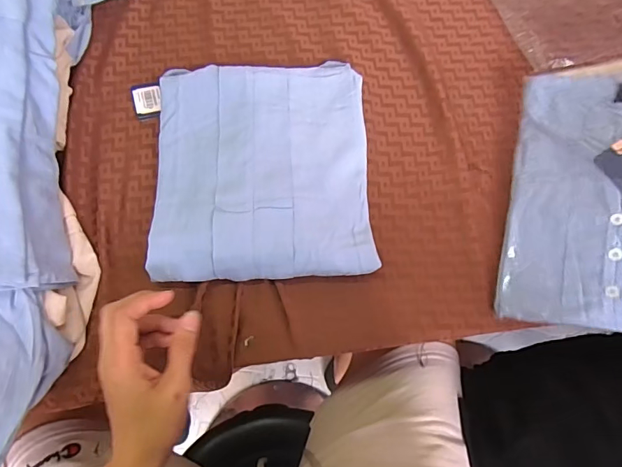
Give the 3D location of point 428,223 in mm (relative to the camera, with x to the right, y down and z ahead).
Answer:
(130, -11, 495)

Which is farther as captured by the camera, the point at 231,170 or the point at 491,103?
the point at 491,103

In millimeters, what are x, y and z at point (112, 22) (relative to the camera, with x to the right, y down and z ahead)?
(-256, -271, 546)

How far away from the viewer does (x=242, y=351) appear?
0.439m

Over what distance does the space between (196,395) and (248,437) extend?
49.6 centimetres

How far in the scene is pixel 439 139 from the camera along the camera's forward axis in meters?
0.527

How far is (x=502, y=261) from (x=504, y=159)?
0.424ft

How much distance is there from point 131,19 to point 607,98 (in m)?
0.546

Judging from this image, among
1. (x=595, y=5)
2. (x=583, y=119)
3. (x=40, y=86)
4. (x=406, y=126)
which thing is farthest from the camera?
(x=595, y=5)

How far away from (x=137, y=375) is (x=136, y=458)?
0.061m

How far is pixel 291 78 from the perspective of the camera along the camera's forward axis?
512mm

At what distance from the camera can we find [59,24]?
1.547ft

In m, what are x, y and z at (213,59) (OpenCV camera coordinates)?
(-0.123, -0.218, 0.540)

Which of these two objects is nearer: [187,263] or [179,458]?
[187,263]

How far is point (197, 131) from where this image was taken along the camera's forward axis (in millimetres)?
480

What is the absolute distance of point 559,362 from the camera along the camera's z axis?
0.512 meters

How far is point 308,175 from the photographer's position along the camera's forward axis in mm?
463

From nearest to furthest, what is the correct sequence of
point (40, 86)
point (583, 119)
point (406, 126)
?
point (40, 86)
point (583, 119)
point (406, 126)

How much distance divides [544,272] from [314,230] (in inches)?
8.85

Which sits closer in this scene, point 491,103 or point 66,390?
point 66,390

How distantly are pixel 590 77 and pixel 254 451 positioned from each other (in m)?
0.563

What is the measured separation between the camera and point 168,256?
1.387 ft

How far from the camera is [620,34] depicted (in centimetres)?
58.5
